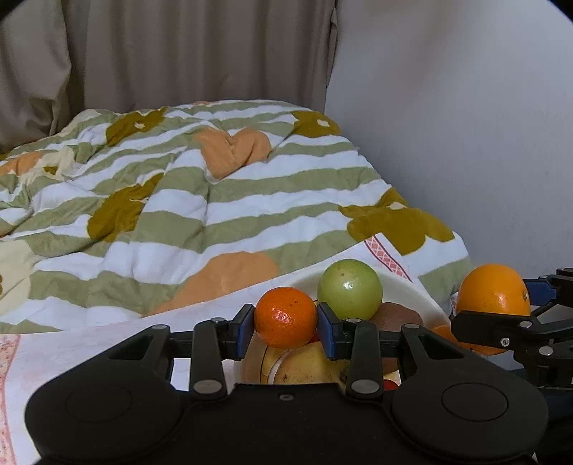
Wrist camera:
Give me the depth of point (208, 338). I need it in inches. No need to be exact. Tell me briefly.
The estimated depth of point (208, 338) from the camera is 4 inches.
Point (434, 228) is further than point (440, 324) by how much, in inches? No need to be exact. Tell me briefly.
The front-to-back separation from point (440, 324) back to point (434, 228) is 10 inches.
camera to point (212, 339) longer than camera to point (318, 130)?
no
distance camera point (514, 291)
I need it in inches. No need to be exact. Tell me briefly.
The estimated depth of point (514, 291) from the camera is 4 inches.
Camera distance of point (506, 255), in inches? No need to be exact. Tell me briefly.
The camera sees point (506, 255) at a depth of 21 inches.
